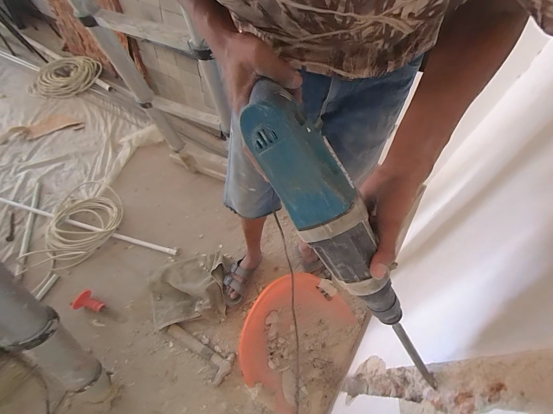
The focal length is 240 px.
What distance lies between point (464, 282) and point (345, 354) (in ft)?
1.985

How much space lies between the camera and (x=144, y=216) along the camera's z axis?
121.2 centimetres

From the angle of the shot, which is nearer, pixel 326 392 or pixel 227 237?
pixel 326 392

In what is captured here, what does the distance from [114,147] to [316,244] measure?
65.27 inches

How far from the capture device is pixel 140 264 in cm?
106.8

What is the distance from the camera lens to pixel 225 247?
3.766 feet

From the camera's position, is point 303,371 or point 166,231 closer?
point 303,371

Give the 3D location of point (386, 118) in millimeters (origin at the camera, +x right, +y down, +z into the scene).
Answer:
(227, -184, 497)

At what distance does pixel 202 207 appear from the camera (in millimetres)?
1277

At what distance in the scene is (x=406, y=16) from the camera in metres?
0.245

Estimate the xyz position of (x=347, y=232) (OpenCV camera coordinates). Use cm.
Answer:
(7.4, 2.8, 25.1)

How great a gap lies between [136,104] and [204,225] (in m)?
1.229

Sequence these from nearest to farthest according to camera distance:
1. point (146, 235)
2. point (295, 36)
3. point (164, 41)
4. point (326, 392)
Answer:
point (295, 36), point (164, 41), point (326, 392), point (146, 235)

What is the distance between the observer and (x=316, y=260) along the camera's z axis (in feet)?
3.460

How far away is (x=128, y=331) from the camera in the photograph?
900 mm

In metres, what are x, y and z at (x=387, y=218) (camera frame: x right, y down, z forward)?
(0.130, 0.013, 0.280)

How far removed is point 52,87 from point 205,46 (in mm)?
1868

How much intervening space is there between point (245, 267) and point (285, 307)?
0.235m

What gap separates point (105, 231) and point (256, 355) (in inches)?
34.11

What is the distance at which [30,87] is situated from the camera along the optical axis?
171.5 centimetres

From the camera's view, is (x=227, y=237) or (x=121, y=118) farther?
(x=121, y=118)

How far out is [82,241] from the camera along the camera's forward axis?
105.1 cm

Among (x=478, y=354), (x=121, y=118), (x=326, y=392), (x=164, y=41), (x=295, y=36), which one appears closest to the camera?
(x=295, y=36)
